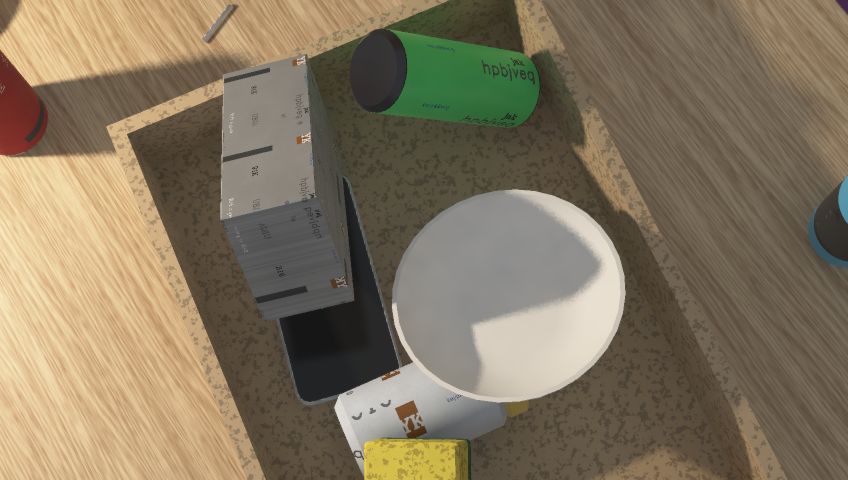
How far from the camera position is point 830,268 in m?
0.869

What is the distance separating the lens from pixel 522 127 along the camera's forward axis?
898 millimetres

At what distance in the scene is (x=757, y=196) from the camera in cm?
88.4

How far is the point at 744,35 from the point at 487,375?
0.334 metres

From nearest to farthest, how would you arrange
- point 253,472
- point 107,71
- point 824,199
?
point 253,472
point 824,199
point 107,71

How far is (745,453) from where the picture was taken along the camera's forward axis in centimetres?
78.3

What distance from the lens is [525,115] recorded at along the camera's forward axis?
0.860 m

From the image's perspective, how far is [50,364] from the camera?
86.2cm

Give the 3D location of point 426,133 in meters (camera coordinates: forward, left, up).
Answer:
(0.898, -0.002, 0.076)

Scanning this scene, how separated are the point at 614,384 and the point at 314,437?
0.206m

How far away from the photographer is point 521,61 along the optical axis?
85.3 cm

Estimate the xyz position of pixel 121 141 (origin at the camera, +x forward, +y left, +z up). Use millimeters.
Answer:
(825, 199, 65)

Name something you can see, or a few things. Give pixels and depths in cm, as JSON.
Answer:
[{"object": "bowl", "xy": [508, 296], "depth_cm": 80.9}]

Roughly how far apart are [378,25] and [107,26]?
0.729 feet

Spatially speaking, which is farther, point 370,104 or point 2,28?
point 2,28

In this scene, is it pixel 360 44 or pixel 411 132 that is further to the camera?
pixel 411 132

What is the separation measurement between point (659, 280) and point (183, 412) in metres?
0.331

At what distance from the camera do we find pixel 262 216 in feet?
2.375
